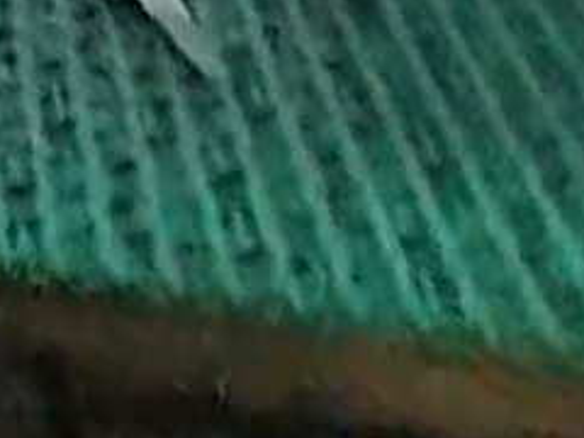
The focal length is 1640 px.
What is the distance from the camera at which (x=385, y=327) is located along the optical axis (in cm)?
28.8

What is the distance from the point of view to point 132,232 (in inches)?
12.38

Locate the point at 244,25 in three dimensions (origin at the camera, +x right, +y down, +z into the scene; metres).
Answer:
(-0.011, -0.043, 0.360)

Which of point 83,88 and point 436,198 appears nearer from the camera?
point 436,198

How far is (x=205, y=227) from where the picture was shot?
0.313 meters

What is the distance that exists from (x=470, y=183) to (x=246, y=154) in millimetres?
45

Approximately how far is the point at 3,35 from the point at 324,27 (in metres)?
0.073

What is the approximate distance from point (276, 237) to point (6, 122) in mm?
71

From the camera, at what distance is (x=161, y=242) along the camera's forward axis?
0.309 m

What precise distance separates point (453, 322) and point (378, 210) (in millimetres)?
34

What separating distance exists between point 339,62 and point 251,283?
0.069 metres

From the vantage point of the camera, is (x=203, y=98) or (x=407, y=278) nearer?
(x=407, y=278)

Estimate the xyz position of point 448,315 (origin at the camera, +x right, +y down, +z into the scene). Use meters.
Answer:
(0.027, 0.017, 0.284)

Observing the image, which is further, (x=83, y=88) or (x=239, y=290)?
(x=83, y=88)

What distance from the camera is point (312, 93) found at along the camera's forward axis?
1.112ft

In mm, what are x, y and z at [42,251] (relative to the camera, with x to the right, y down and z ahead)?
(-48, 6, 315)

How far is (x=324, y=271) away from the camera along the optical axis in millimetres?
298

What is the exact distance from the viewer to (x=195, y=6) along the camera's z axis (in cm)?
36.3

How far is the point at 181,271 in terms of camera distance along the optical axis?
0.304 m

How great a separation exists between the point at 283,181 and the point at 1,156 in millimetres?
60

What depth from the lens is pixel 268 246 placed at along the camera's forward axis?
30.5 cm
